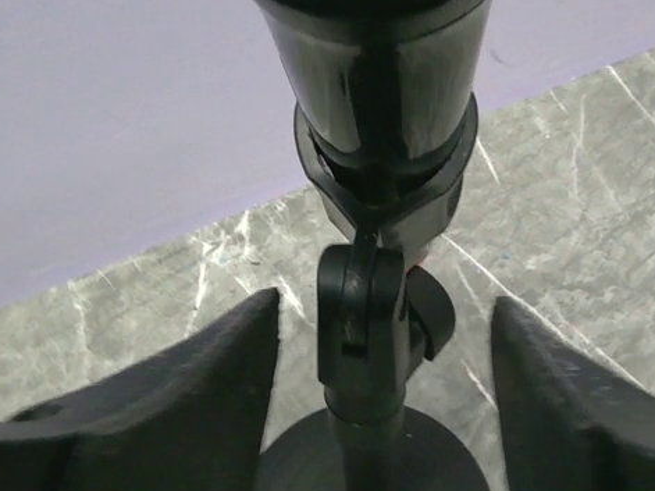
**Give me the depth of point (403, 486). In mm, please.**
approx. 264 mm

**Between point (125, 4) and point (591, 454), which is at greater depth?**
point (125, 4)

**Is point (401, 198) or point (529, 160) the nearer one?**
point (401, 198)

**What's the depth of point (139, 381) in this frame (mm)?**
approx. 94 mm

